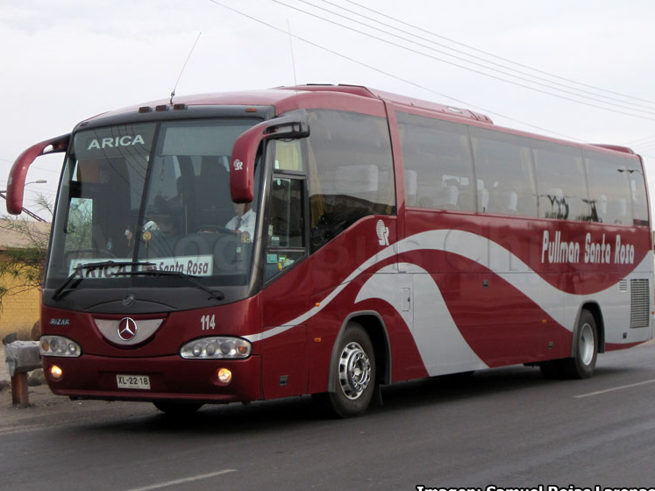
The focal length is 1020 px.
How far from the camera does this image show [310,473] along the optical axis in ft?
25.8

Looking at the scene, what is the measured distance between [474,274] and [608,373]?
15.9 ft

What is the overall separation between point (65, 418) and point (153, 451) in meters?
2.87

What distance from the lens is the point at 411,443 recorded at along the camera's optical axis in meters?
9.36

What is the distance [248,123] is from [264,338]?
2140mm

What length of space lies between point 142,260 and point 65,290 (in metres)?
0.97

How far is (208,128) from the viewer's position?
33.3 ft

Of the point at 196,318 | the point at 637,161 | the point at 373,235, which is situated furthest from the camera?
the point at 637,161

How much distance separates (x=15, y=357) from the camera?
11.7m

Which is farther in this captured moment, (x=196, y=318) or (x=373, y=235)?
(x=373, y=235)

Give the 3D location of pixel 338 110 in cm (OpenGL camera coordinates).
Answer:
(13, 149, -1124)

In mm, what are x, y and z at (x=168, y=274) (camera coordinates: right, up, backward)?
(-1519, -281, -9720)

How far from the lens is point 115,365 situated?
9832 mm

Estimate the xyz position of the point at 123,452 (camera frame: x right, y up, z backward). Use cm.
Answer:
(-180, -183, -897)

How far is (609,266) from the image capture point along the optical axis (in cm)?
1717

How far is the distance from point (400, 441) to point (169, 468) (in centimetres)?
237

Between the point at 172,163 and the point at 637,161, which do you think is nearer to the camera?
the point at 172,163

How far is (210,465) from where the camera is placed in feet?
27.1

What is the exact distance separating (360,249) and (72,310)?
318cm

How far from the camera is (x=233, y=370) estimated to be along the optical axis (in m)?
9.53

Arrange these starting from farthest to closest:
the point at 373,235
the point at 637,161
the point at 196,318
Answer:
the point at 637,161 → the point at 373,235 → the point at 196,318

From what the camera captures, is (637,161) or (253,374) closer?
(253,374)

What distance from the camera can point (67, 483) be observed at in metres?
7.60
